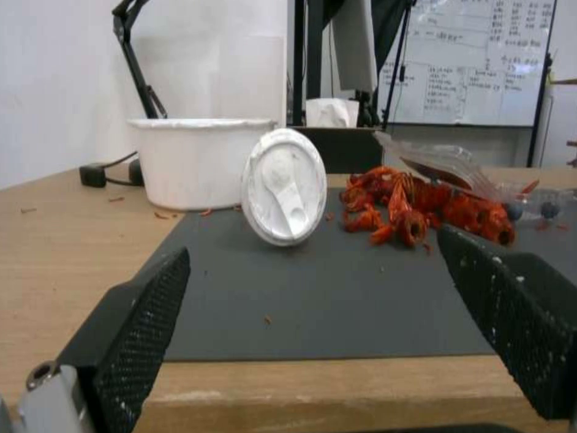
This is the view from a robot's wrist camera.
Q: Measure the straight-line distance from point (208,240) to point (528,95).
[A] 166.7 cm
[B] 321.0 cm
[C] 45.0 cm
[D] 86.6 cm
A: B
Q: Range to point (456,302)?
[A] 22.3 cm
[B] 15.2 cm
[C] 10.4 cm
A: A
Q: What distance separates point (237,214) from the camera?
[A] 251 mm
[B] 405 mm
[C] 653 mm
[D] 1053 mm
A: B
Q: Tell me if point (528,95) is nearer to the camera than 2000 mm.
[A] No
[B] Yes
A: A
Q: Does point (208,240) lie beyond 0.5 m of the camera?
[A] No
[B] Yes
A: A
